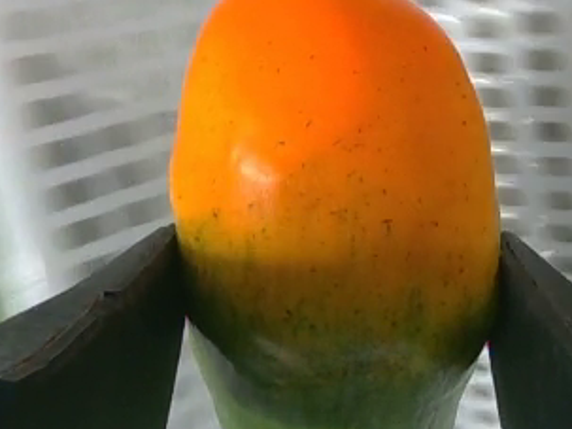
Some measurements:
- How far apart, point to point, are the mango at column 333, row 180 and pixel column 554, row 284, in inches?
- about 1.5 inches
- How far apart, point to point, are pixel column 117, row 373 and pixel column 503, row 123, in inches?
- about 5.1 inches
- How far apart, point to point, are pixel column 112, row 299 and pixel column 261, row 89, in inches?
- about 1.4 inches
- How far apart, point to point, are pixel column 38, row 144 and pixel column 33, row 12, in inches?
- about 1.2 inches
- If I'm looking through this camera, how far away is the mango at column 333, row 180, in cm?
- about 10.8 centimeters
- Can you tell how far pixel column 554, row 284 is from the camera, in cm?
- about 11.0 centimeters
